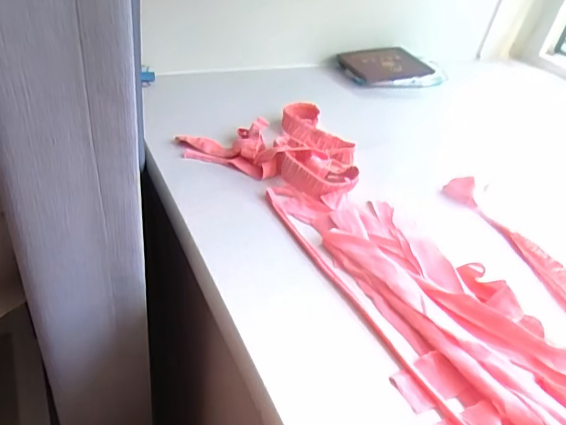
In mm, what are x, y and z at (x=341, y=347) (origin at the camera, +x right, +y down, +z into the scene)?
(48, 111, 389)

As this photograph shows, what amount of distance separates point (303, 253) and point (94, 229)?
198mm

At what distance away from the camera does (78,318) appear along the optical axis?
42.5 cm

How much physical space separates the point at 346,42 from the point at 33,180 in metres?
0.833

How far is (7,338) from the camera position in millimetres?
1298

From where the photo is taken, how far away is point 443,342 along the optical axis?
1.229ft

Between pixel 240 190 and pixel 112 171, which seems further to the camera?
pixel 240 190

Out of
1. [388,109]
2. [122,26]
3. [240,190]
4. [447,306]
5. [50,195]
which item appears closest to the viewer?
[122,26]

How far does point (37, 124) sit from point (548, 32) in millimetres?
1061

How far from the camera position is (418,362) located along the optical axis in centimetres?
36.8

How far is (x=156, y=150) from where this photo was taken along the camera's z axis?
59.1 centimetres

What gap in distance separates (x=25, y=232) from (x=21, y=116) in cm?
9.4

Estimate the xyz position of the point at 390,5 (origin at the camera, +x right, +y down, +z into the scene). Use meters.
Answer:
(0.203, -0.394, 0.913)

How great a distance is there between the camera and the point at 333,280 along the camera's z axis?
425 mm

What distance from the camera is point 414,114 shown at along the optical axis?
2.979 ft

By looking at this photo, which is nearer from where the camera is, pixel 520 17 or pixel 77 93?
pixel 77 93

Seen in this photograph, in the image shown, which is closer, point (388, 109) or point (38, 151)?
point (38, 151)

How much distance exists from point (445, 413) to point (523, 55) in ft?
3.283

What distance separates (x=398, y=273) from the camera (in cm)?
43.2

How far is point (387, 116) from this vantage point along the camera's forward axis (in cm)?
89.6

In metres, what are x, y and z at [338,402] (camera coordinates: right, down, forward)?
(0.042, 0.146, 0.364)

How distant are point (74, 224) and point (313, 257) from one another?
0.215 meters

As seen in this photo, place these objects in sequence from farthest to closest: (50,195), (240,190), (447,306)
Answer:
(240,190) → (447,306) → (50,195)
